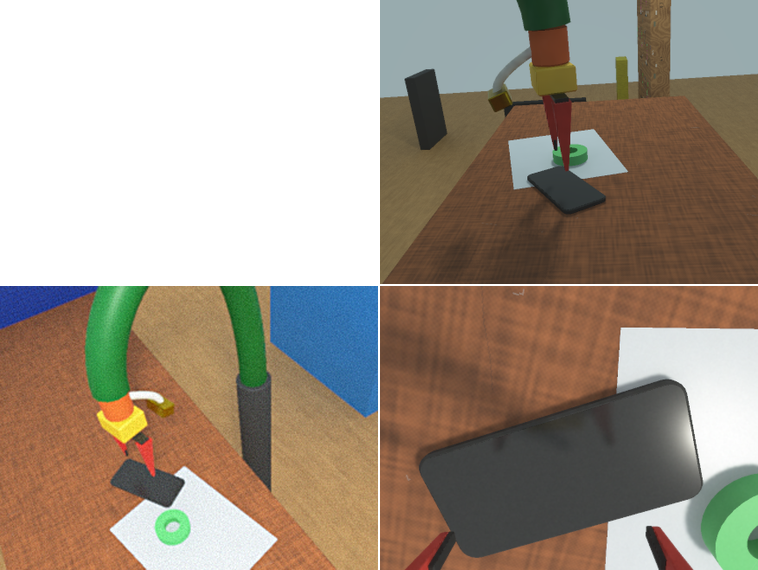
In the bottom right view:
Where along the depth axis is the phone at (568, 469), counting from the camera (centimeters)?
=> Roughly 16.8 centimeters
How far do you reckon the spot at pixel (562, 443) is from the phone at (568, 469) (centimeters)?
=> Roughly 1.7 centimeters
how far is it the spot at pixel (473, 443) to the spot at pixel (693, 472)
In centimeters, please.
=> Roughly 13.0 centimeters
Tell me the distance from the viewpoint to the spot at pixel (562, 443). In centimeters, please.
=> Roughly 16.2 centimeters
Please compute the straight-line distance between the spot at pixel (647, 337) and the spot at pixel (536, 293). In centimeters, please.
=> Roughly 6.2 centimeters
Taking depth into account, what's the distance between the spot at pixel (512, 297) and the spot at pixel (719, 349) (centimeters)?
=> Roughly 11.3 centimeters
camera to the spot at pixel (719, 349) distance pls
In centimeters, please.
=> Roughly 15.7 centimeters
What's the distance to the spot at pixel (512, 297) from the camera position (centimeters)?
=> Roughly 14.6 centimeters
